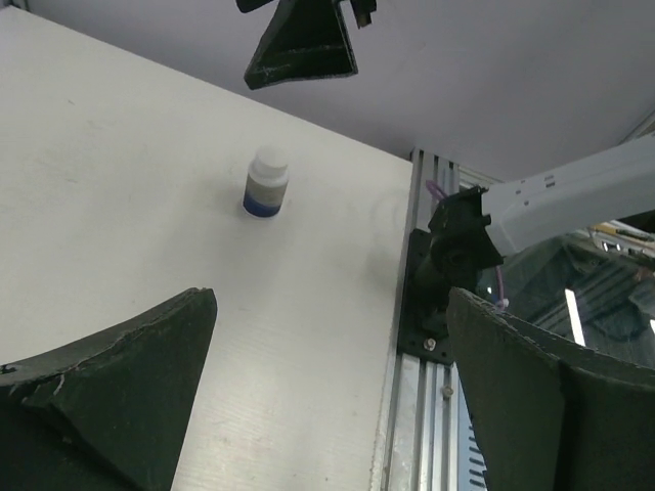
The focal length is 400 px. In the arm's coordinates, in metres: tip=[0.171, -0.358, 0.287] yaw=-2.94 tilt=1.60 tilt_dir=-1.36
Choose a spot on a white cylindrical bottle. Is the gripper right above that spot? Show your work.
White cylindrical bottle: pixel (267, 183)
Spot straight below the gripper: (244, 467)
Gap right in the picture ≈ -0.023 m, ignoring height (the point only appears right of the landing spot because of the viewpoint)
Gap up in the picture ≈ 0.281 m
Picture right, in the arm's axes = (cos(yaw), sin(yaw)) = (cos(-2.94), sin(-2.94)) = (-0.980, -0.200)
Picture up, in the arm's axes = (-sin(yaw), cos(yaw)) = (0.200, -0.980)
Move = gap right × picture right + gap up × picture up = -0.023 × (-0.980, -0.200) + 0.281 × (0.200, -0.980) = (0.079, -0.271) m
Target = tip + move = (0.171, -0.358) + (0.079, -0.271) = (0.250, -0.629) m
Distance to move = √(0.079² + (-0.271)²) = 0.282 m
Lined up (within 0.02 m)? 0.282 ≥ 0.02, so no
